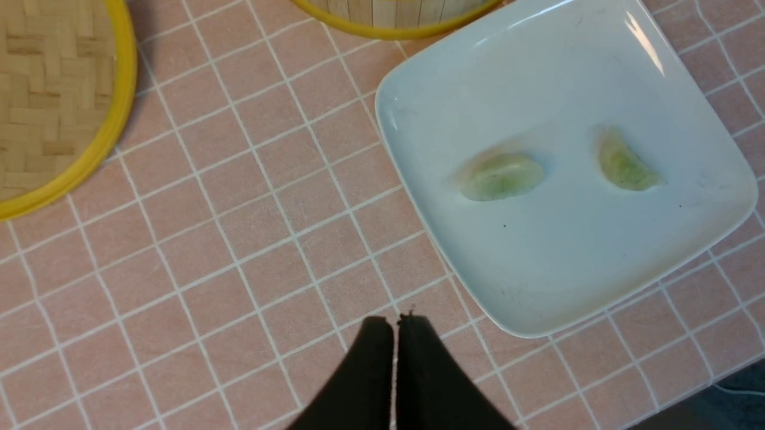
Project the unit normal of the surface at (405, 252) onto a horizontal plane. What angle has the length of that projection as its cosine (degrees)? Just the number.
90
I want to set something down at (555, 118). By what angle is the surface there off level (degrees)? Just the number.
1
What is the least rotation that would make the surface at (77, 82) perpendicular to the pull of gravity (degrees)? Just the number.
11
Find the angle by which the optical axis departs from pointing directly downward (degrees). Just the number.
9
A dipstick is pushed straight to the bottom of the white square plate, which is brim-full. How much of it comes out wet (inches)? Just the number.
0.6
